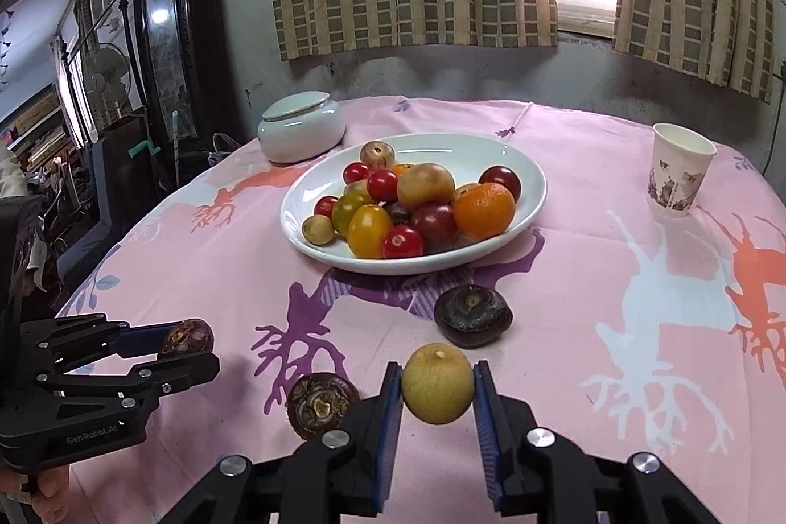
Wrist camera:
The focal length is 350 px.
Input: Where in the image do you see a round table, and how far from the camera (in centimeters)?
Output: (728, 344), 18.6 cm
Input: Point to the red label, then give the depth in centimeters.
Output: no red label in this image
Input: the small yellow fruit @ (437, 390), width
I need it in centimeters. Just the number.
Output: 2.3
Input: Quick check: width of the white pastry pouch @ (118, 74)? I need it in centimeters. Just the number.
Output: can't see any white pastry pouch
